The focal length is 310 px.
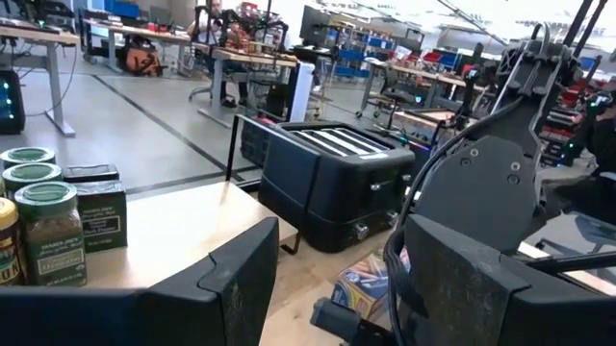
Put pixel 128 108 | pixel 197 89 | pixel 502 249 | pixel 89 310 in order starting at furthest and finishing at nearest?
pixel 197 89, pixel 128 108, pixel 502 249, pixel 89 310

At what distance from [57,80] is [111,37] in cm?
261.7

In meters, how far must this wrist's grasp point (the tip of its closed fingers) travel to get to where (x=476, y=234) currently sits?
0.113

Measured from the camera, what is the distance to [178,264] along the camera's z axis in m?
0.384

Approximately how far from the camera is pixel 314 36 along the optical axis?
460.4 centimetres

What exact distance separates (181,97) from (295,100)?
8.843 ft

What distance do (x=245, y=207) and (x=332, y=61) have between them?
14.505ft

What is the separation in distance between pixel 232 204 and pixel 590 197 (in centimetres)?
216.4

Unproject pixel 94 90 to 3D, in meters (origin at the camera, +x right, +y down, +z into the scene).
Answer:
(-3.069, -1.209, 4.393)

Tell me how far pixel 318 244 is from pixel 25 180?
0.396 m

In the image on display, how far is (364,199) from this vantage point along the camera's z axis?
541mm

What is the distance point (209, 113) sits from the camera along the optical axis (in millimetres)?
4457

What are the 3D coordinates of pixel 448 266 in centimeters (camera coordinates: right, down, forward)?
(3.5, 2.3, 7.8)

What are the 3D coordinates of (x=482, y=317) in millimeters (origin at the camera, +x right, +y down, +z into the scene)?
(36, 30, 65)

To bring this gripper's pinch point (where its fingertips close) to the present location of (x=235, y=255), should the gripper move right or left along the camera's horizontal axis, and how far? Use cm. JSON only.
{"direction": "left", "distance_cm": 2.8}

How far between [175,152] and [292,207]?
9.452 ft

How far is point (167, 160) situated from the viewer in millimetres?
2917

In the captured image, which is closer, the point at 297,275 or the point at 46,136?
the point at 297,275

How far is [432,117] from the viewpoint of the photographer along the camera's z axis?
2657mm

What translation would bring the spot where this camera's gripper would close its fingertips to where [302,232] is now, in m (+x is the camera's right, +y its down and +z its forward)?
(-0.024, 0.082, 0.448)

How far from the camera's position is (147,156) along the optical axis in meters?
2.905

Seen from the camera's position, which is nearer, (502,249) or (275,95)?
(502,249)

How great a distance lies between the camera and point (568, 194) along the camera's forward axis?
6.085ft

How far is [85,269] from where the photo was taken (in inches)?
12.53

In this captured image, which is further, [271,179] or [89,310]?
[271,179]

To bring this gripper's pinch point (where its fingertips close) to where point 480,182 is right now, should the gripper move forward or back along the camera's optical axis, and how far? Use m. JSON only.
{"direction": "forward", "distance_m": 0.080}

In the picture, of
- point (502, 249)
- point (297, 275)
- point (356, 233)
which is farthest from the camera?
point (356, 233)
